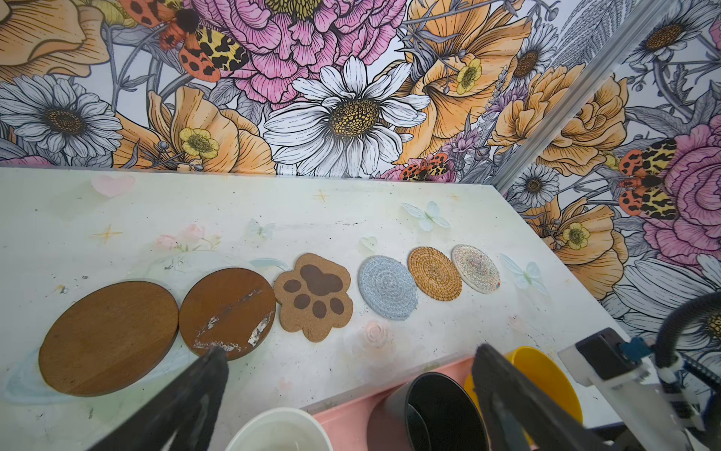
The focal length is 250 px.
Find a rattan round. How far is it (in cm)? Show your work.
Pixel: (434, 279)
Edge pixels: (421, 247), (449, 300)
Apparent span = sqrt((449 - 421)^2 + (300 - 247)^2) = 60 px
Real span ≈ 10.5 cm
Distance = focal length * real span / apparent span = 250 * 10.5 / 60 = 43.8 cm
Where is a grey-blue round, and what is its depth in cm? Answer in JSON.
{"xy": [385, 286], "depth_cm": 41.4}
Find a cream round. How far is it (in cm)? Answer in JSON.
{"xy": [475, 269], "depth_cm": 51.0}
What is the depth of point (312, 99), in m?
0.459
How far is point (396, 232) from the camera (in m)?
0.517
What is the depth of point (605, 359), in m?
0.221
